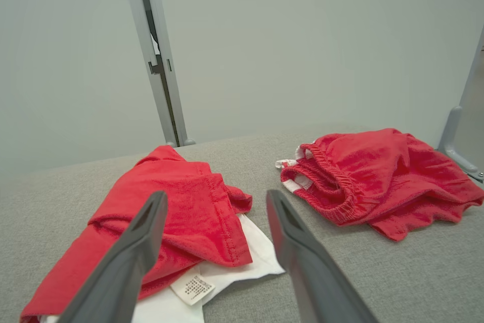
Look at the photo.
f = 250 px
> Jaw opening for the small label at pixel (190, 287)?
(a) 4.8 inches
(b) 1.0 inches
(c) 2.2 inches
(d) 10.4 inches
(b) 1.0 inches
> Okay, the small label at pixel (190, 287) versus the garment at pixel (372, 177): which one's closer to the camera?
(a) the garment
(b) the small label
(b) the small label
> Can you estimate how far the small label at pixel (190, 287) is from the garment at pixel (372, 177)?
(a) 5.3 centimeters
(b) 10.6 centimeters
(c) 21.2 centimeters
(c) 21.2 centimeters
